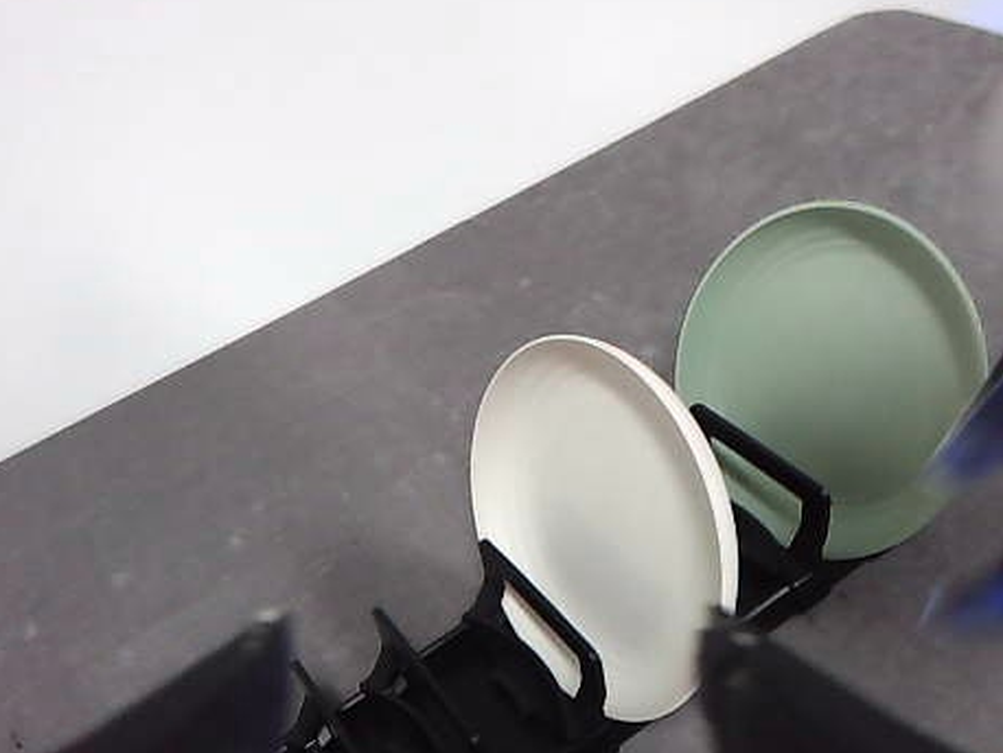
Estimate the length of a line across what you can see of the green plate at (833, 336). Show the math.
Physical span ~ 16.1 cm
Edges: (734, 241), (930, 454)
Span in pixels = sqrt((930 - 734)**2 + (454 - 241)**2) = 289 px
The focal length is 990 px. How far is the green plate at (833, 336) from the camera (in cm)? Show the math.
Distance = focal length * physical span / span in pixels = 990 * 16.1 / 289 = 55.2 cm
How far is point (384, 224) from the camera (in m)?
0.903
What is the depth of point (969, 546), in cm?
57.1
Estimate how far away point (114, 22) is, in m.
0.703
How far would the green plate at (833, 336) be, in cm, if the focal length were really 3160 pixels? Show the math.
Distance = focal length * physical span / span in pixels = 3160 * 16.1 / 289 = 176.0 cm
